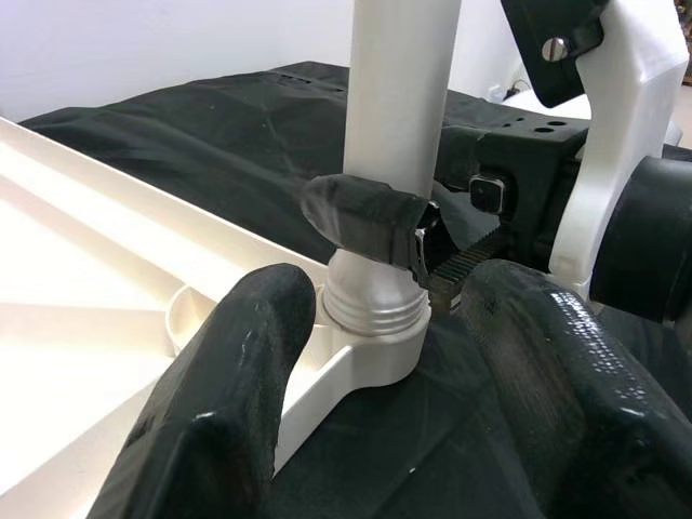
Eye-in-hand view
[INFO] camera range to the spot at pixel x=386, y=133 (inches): 5.9
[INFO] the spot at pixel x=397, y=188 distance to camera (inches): 6.2
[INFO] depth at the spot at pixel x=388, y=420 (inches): 7.2
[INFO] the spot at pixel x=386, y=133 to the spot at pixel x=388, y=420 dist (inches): 4.6
